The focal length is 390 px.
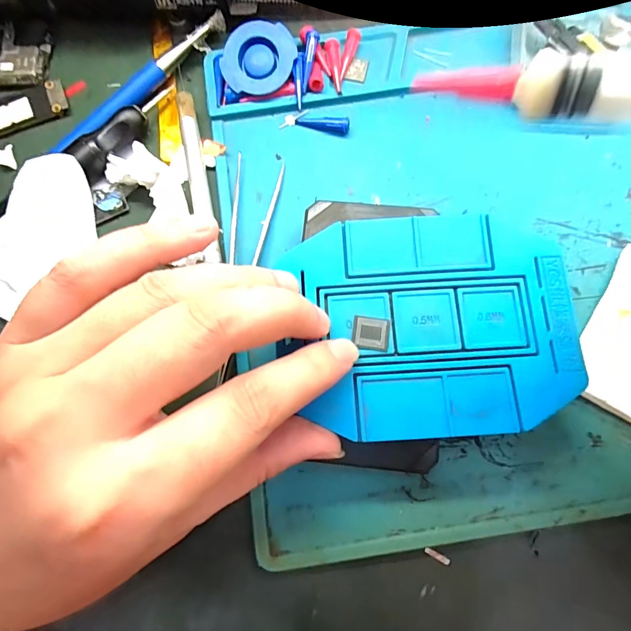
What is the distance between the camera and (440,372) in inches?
5.73

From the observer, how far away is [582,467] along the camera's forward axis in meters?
0.157

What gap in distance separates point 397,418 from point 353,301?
47mm

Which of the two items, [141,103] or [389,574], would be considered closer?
[389,574]

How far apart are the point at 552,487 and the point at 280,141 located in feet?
0.648

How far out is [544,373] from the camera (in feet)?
0.478

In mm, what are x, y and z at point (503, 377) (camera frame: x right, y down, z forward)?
(71, 23, 145)

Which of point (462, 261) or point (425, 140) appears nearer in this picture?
point (462, 261)

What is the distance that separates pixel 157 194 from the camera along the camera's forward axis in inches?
6.58

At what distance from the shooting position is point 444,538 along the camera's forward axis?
5.99 inches

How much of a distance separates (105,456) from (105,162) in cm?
15.2

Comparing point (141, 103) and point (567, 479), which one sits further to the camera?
point (141, 103)

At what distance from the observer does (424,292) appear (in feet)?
0.502

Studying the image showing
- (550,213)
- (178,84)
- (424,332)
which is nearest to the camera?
(424,332)

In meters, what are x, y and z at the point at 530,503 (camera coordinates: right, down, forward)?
(0.086, 0.075, 0.154)

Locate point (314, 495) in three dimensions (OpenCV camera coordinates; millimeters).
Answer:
(0, 74, 157)

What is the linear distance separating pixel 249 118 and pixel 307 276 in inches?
3.96

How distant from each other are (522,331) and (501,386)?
2.4cm

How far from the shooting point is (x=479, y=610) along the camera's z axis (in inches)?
5.85

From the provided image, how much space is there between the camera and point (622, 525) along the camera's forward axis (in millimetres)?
155

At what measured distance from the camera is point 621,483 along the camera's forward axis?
0.155 metres

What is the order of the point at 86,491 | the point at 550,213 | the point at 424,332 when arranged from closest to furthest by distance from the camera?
the point at 86,491
the point at 424,332
the point at 550,213

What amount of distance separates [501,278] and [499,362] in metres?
0.034
